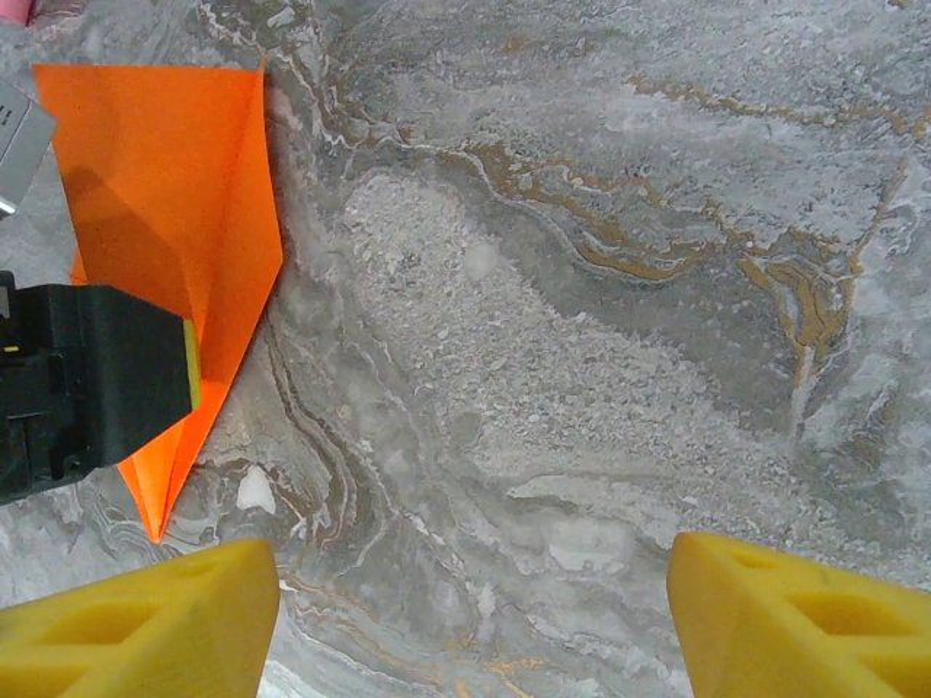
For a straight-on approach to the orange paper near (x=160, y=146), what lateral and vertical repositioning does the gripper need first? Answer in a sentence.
5.0 in to the left and 1.9 in up should do it.

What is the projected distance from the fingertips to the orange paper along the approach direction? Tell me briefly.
7.0 in along the approach axis.

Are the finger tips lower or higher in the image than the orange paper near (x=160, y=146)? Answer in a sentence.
In the image, the finger tips appear lower than the orange paper near (x=160, y=146).

